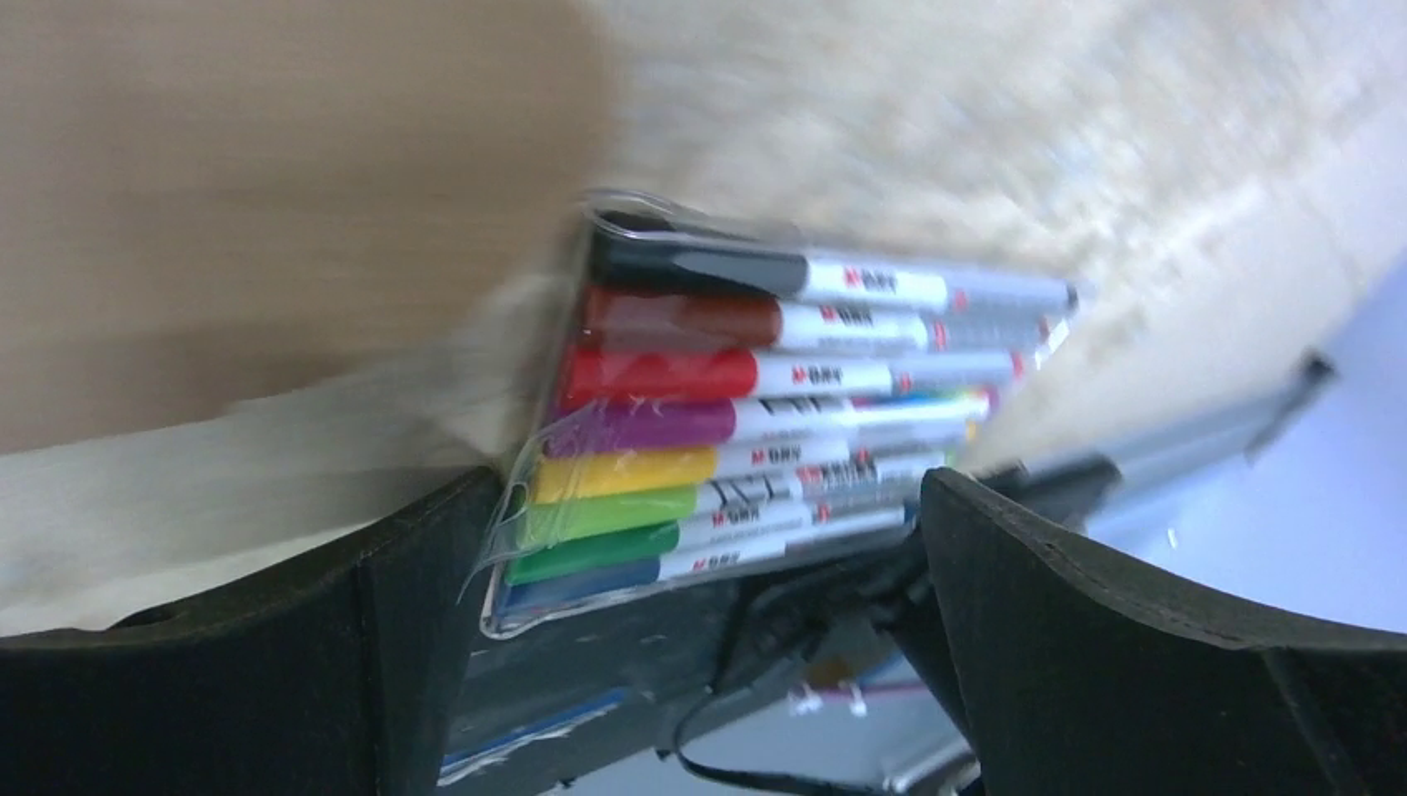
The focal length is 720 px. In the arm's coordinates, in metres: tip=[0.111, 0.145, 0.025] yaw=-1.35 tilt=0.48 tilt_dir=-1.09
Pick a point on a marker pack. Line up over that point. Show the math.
Marker pack: pixel (783, 372)
Spot straight below the gripper: (681, 440)
Error right in the image ≈ 0.027 m
Error up in the image ≈ 0.007 m
Image right, in the arm's axes = (cos(yaw), sin(yaw)) = (cos(-1.35), sin(-1.35)) = (0.219, -0.976)
Image up, in the arm's axes = (-sin(yaw), cos(yaw)) = (0.976, 0.219)
Move = error right * image right + error up * image up = 0.027 * (0.219, -0.976) + 0.007 * (0.976, 0.219) = (0.013, -0.025) m
New position = tip + move = (0.111, 0.145) + (0.013, -0.025) = (0.124, 0.120) m
Length of the move = sqrt(0.013^2 + (-0.025)^2) = 0.028 m
Lined up already (within 0.02 m)? 0.028 >= 0.02, so no
